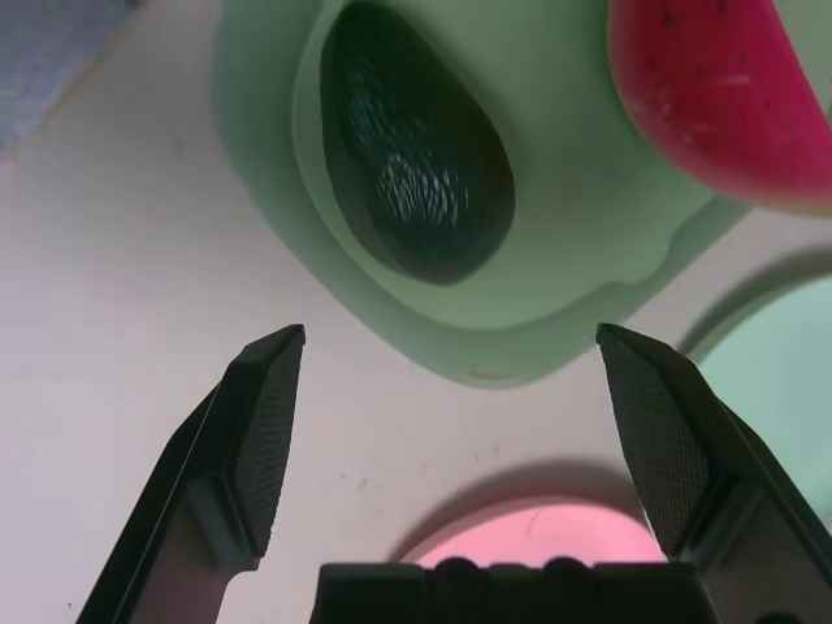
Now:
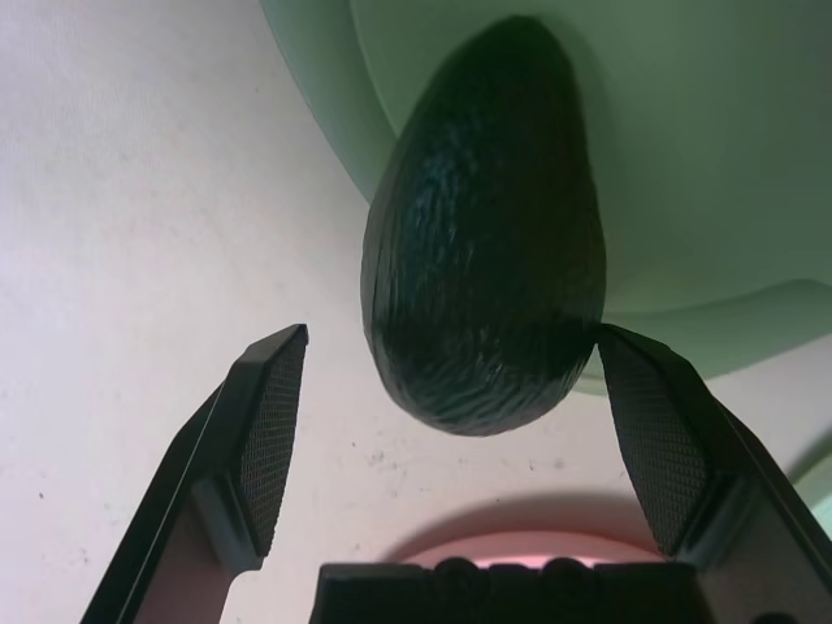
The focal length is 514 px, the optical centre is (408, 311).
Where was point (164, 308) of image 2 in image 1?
[171, 410]
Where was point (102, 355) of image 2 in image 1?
[116, 465]
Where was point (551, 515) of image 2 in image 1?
[500, 496]
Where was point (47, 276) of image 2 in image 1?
[63, 408]
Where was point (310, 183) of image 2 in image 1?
[280, 290]
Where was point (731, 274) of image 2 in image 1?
[569, 291]
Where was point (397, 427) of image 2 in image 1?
[372, 458]
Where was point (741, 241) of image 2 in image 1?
[568, 269]
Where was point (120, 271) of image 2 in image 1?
[130, 388]
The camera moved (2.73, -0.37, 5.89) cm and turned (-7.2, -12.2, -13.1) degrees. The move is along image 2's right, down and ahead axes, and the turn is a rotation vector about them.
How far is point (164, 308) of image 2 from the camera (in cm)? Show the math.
Same point in image 1: (171, 410)
Lens distortion: small
With the camera's turn undone = (171, 410) rotated by (7.2, 12.2, 13.1) degrees = (287, 300)
Parallax in x = 287 - 164 = 123 px
Pixels from centre = 287 - 408 = -121 px
Depth = (focal length * move right - pixels from centre * move ahead) / parallax = (514 * 2.73 - (-121) * 5.89) / 123 = (1403.22 - (-712.69)) / 123 = 2115.91 / 123 = 17.2 cm
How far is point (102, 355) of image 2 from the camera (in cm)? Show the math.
Same point in image 1: (116, 465)
Lens distortion: small
With the camera's turn undone = (116, 465) rotated by (7.2, 12.2, 13.1) degrees = (234, 336)
Parallax in x = 234 - 102 = 132 px
Pixels from centre = 234 - 408 = -174 px
Depth = (focal length * move right - pixels from centre * move ahead) / parallax = (514 * 2.73 - (-174) * 5.89) / 132 = (1403.22 - (-1024.86)) / 132 = 2428.08 / 132 = 18.4 cm
